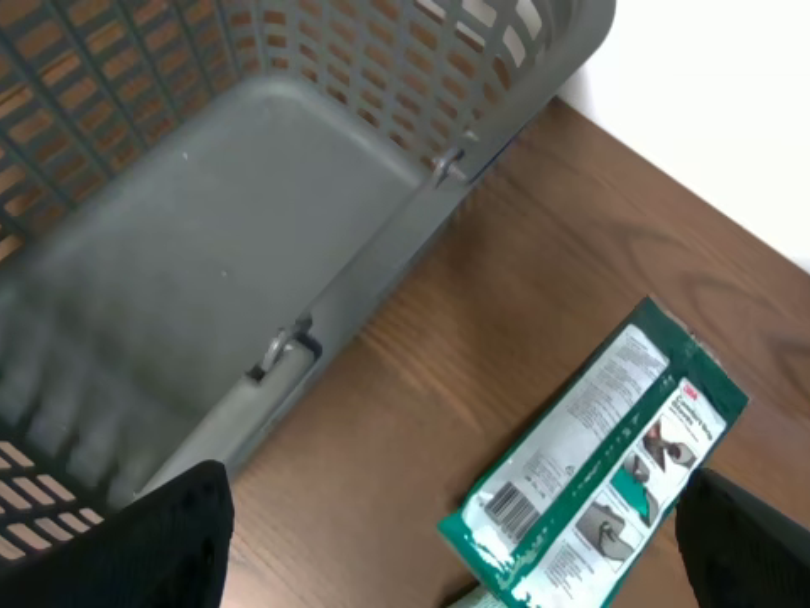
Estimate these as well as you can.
Describe the move, relative to the hand, that would put the fingertips at the green packet at [549, 531]. A rough figure will do. -> Right: 3 in / down: 11 in / forward: 9 in.
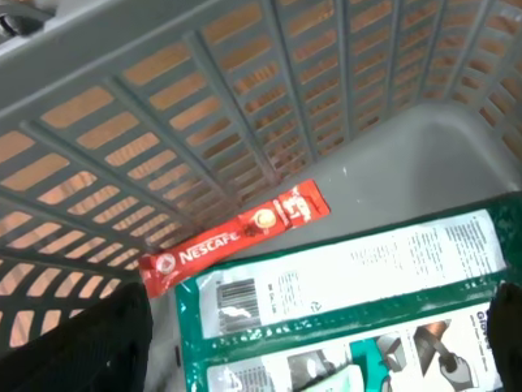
Describe the move, relative to the hand, that would put the fingertips at the grey basket at [219, 57]. A rough figure will do. -> Left: 2 in / up: 1 in / forward: 5 in.
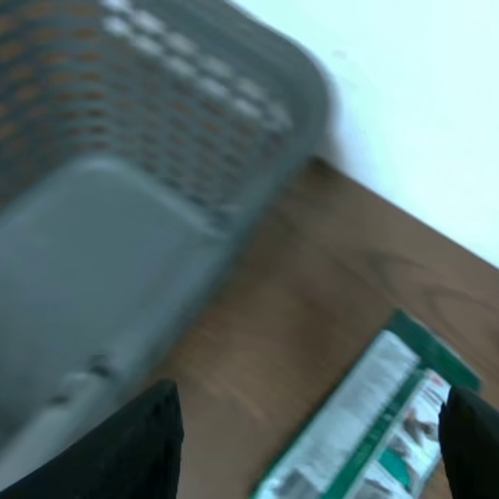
Describe the move, relative to the hand, that would put the fingertips at the green packet at [361, 455]. A rough figure will do. -> Right: 2 in / down: 12 in / forward: 10 in.
